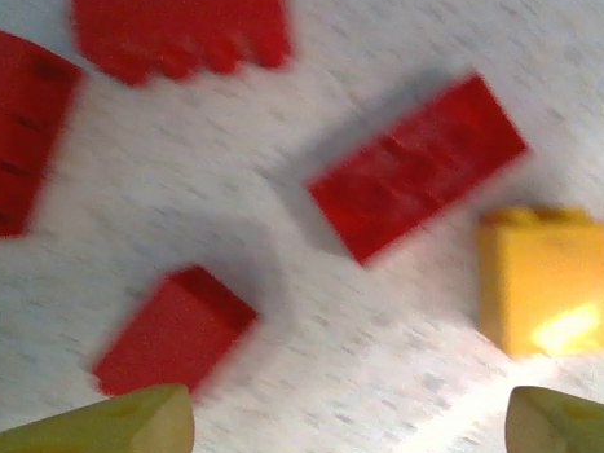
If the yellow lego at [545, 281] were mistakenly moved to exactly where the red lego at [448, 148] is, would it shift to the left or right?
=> Left
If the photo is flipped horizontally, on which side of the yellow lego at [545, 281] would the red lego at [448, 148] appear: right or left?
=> Right
